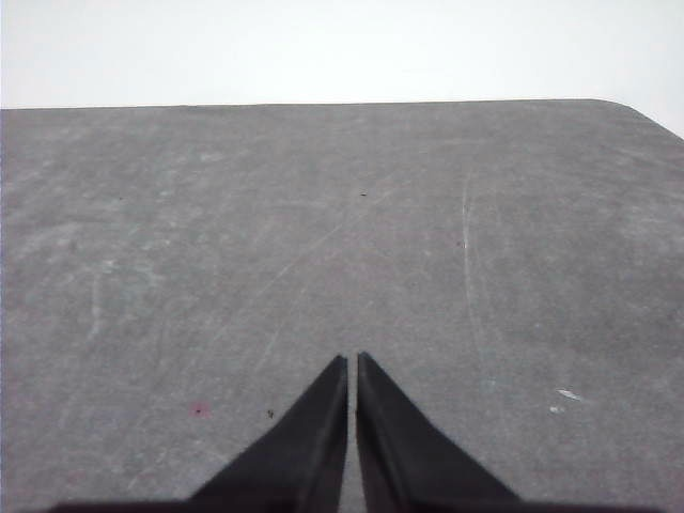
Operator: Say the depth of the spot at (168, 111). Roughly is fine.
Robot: 670 mm
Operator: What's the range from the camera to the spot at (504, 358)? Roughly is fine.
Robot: 280 mm
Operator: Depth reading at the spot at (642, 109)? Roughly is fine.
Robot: 705 mm
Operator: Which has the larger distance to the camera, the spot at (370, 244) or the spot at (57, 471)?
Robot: the spot at (370, 244)
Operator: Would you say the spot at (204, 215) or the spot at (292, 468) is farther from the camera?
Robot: the spot at (204, 215)
